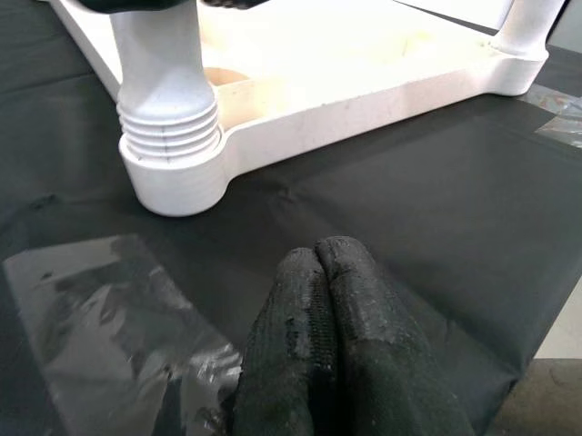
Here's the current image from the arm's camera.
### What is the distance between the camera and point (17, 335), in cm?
Estimated at 14.8 cm.

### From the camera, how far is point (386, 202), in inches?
It's roughly 8.9 in from the lens.

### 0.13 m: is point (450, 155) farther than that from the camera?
yes

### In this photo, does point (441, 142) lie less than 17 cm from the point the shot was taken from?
no

